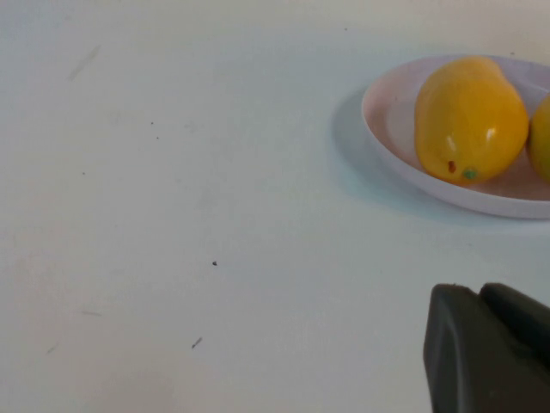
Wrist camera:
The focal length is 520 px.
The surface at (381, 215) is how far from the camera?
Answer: It's 12.3 inches away.
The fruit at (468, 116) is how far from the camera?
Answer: It's 11.6 inches away.
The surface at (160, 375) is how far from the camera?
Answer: It's 9.3 inches away.
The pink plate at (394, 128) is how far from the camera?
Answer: It's 15.0 inches away.
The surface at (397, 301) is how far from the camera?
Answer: It's 10.4 inches away.
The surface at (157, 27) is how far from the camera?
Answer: It's 20.7 inches away.
